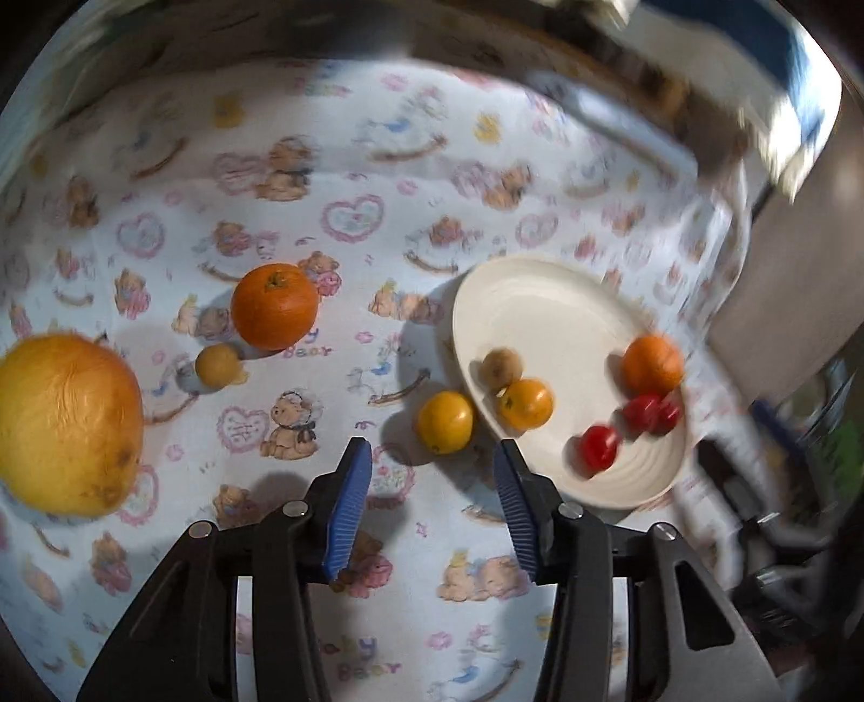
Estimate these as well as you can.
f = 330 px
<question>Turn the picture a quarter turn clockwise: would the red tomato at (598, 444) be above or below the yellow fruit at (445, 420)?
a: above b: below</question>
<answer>b</answer>
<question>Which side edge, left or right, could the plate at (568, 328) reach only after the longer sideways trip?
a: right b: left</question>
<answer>b</answer>
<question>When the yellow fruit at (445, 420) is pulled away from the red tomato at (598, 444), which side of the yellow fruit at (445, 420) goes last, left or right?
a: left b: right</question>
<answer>b</answer>
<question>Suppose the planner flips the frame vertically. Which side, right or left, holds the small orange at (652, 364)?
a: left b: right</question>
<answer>b</answer>
